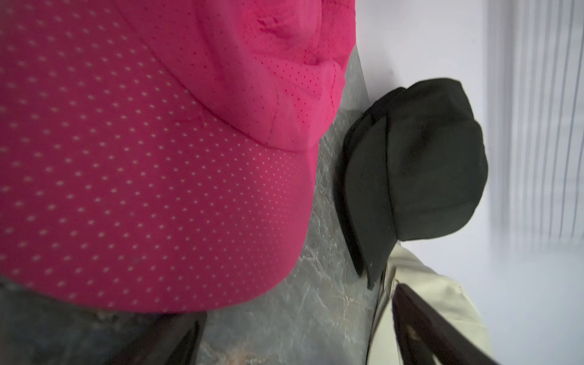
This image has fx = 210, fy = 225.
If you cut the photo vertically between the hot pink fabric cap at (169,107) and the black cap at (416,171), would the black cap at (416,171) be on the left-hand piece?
no

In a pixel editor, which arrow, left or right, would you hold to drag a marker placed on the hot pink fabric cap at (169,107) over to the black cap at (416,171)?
right

